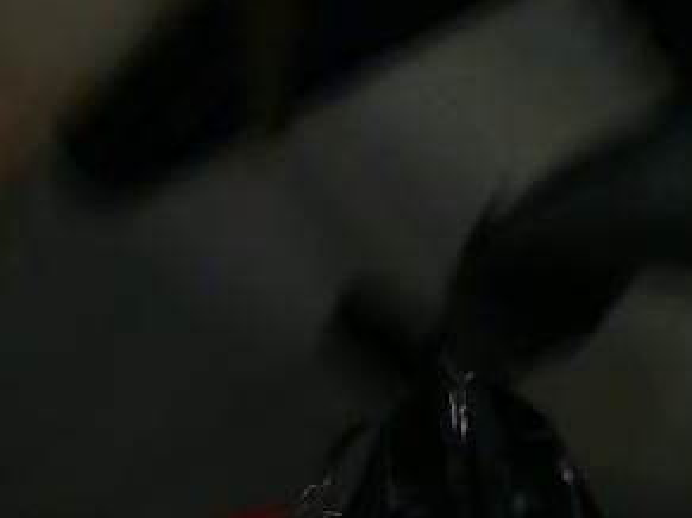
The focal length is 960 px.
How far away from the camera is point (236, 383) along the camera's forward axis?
848 millimetres

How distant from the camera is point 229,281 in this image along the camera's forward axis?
2.840 feet

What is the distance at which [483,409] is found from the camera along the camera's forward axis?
98 mm

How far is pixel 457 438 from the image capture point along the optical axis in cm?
9.3
